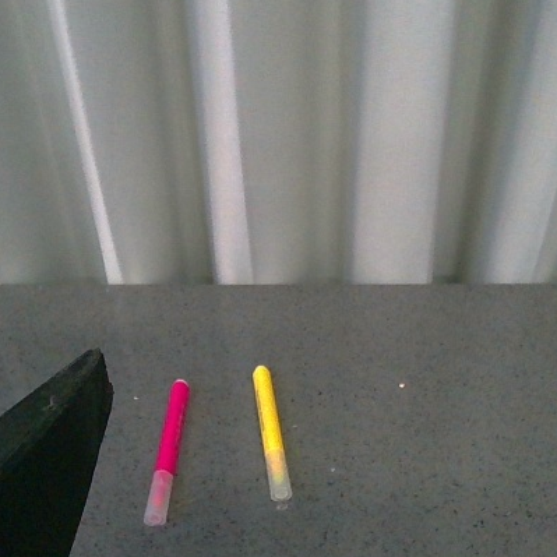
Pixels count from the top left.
(1) how far to strafe and how far to raise or lower to aim at the pink pen
(in centimeters) Roughly is fine. Write numbers in words.
Solution: Left ten centimetres; down twenty-eight centimetres
(2) In this image, how far are the gripper's fingertips from the yellow marker? (in centimeters) Roughly is fine. Write numbers in words.
Solution: Thirty-five centimetres
(3) Forward distance along the approach axis, fingertips to the pink pen? (in centimeters) Roughly is fine. Write numbers in words.
Solution: Twenty-one centimetres
